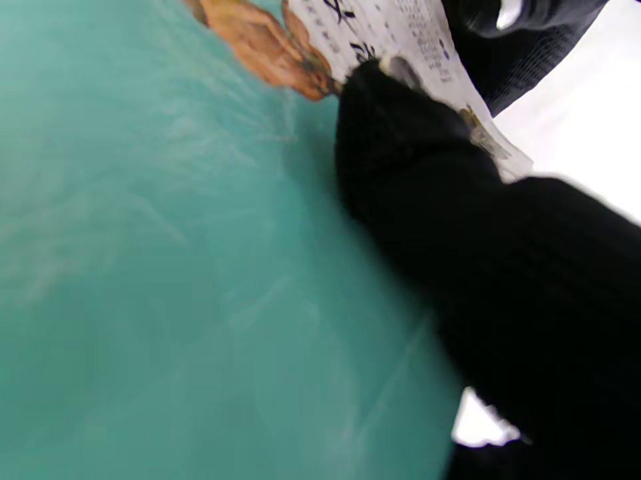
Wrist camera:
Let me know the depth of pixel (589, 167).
Roughly 101.7cm
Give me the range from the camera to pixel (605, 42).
Roughly 86.8cm
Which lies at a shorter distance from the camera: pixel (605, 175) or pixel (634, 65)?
Pixel (634, 65)
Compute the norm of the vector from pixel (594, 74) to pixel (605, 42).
Roughly 7.3cm
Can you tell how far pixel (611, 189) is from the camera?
Roughly 102.1cm
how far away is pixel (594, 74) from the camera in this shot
Roughly 90.7cm
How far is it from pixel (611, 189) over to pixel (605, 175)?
Roughly 4.9cm
